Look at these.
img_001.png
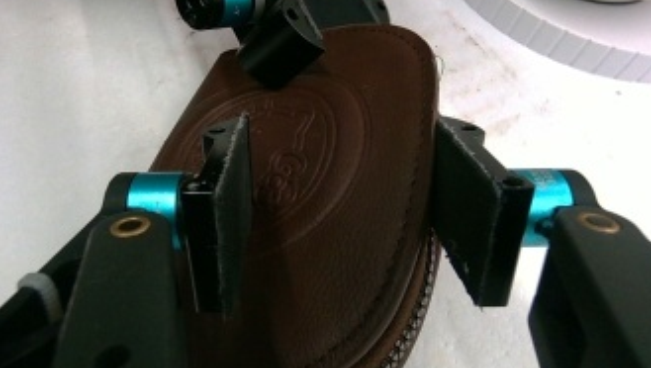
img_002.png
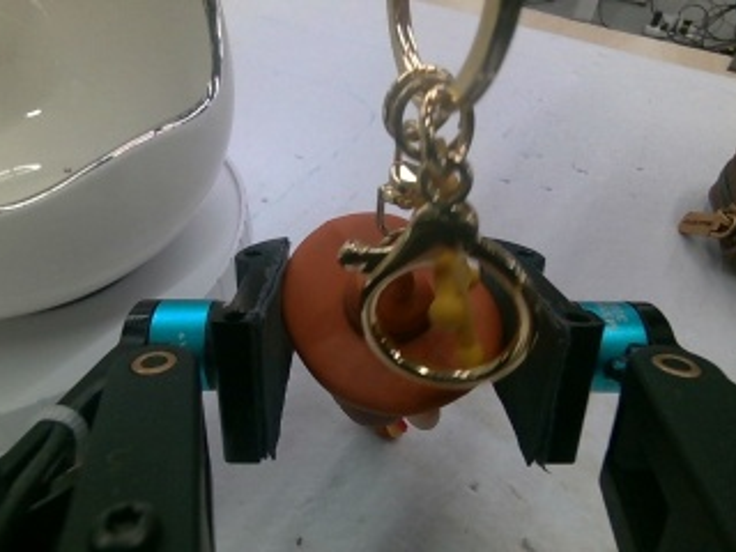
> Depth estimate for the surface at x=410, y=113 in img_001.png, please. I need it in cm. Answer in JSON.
{"result_cm": 10.3}
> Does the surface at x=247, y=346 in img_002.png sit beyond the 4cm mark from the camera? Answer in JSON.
{"result": true}
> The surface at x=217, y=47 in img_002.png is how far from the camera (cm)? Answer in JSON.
{"result_cm": 13.4}
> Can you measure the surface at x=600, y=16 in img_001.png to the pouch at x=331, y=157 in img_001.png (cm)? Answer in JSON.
{"result_cm": 17.0}
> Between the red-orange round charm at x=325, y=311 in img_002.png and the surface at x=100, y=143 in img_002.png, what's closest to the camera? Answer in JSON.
{"result": "red-orange round charm at x=325, y=311 in img_002.png"}
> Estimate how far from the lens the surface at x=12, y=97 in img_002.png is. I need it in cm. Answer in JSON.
{"result_cm": 17.0}
